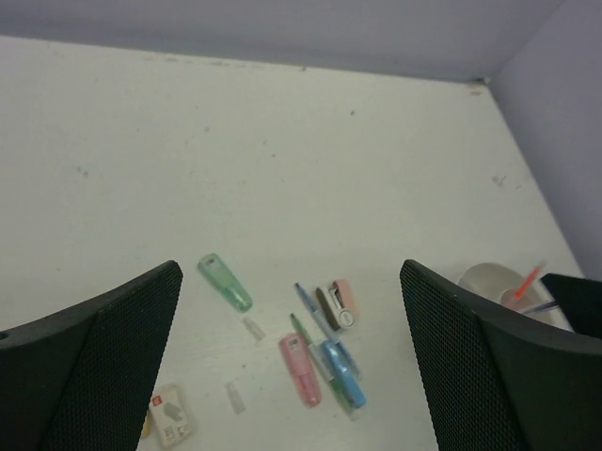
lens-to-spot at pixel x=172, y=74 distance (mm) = 590
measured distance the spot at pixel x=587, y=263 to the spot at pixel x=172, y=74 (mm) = 806
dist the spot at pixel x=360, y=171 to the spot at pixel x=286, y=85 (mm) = 208
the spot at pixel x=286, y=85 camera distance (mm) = 652
